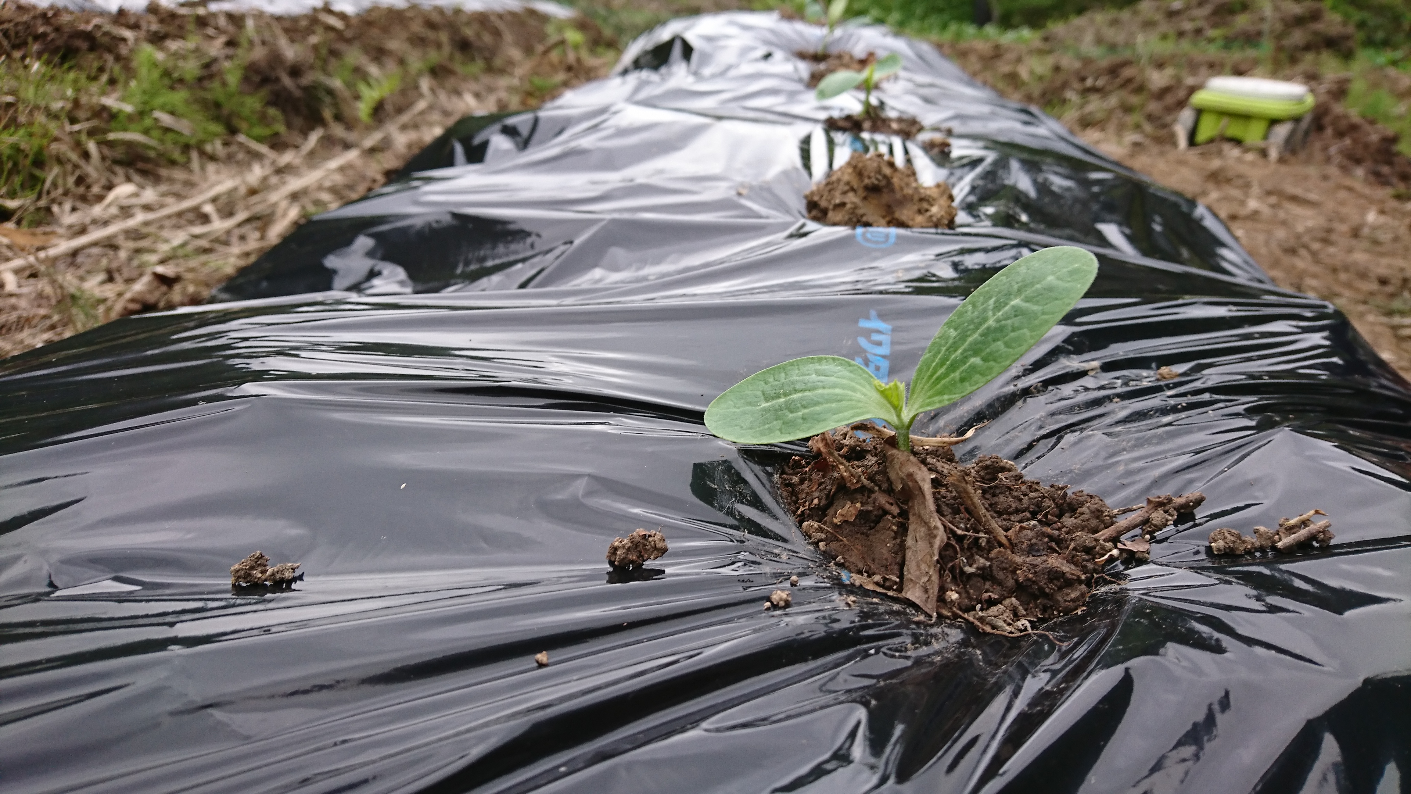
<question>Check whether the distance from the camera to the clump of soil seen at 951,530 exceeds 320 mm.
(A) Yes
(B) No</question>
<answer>B</answer>
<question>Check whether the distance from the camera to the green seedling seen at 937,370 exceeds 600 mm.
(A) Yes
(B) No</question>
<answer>B</answer>
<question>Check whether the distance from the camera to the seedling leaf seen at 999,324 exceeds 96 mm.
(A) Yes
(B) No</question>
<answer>A</answer>
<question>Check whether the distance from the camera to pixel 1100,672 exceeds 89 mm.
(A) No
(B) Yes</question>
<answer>B</answer>
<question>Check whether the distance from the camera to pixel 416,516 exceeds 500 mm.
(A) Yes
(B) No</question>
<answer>B</answer>
